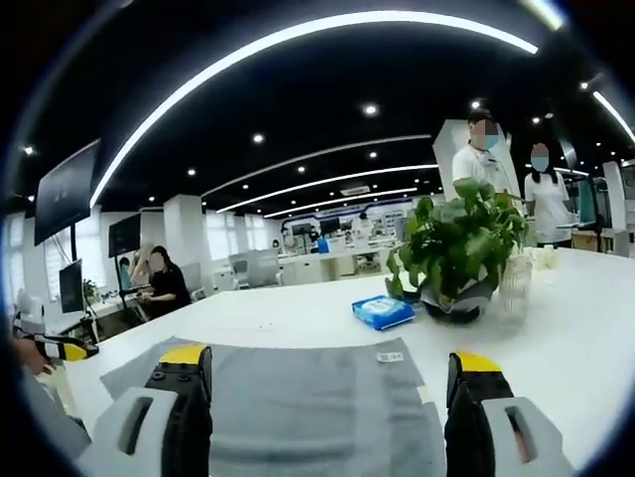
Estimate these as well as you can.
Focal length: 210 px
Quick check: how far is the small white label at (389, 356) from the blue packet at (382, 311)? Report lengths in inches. 5.9 inches
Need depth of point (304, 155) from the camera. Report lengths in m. 3.700 metres
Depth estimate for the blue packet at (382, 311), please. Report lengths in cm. 48.7 centimetres
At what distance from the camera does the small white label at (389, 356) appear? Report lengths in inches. 13.7 inches
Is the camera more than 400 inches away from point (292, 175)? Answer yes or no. no
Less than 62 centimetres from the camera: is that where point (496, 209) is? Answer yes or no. yes
